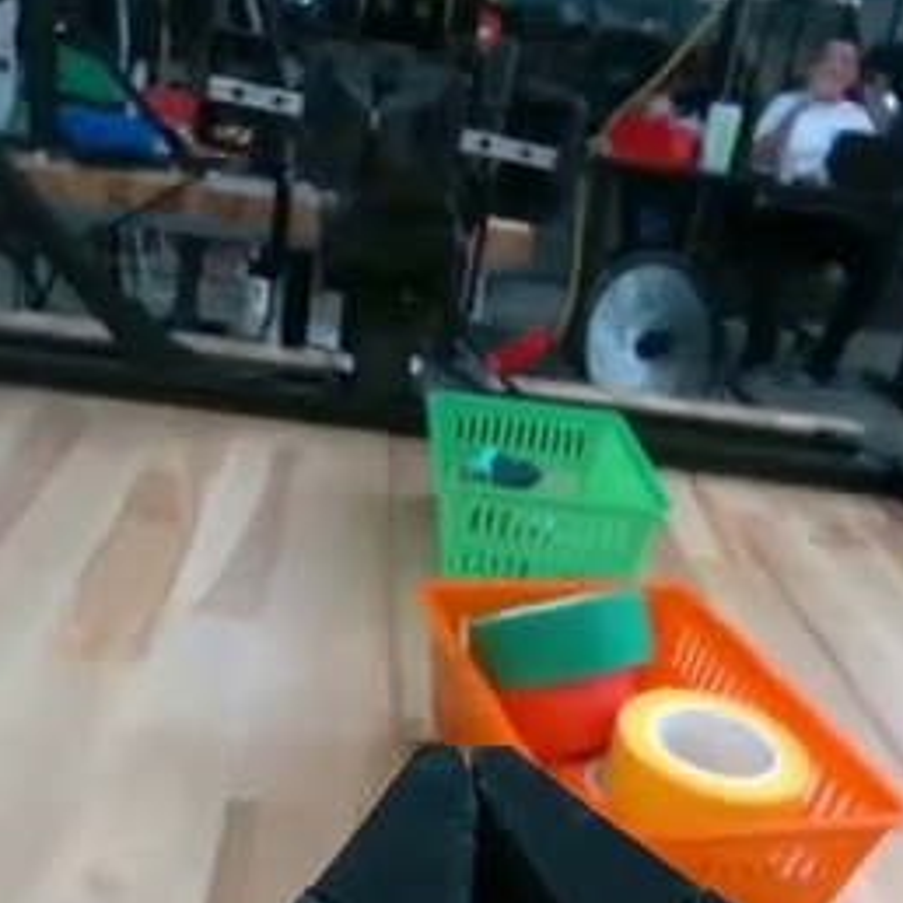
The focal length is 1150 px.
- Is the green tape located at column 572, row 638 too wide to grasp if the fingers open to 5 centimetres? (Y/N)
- N
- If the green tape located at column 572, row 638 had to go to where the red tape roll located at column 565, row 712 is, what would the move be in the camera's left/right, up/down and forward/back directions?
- 0.2 centimetres to the left, 2.5 centimetres down, 0.0 centimetres back
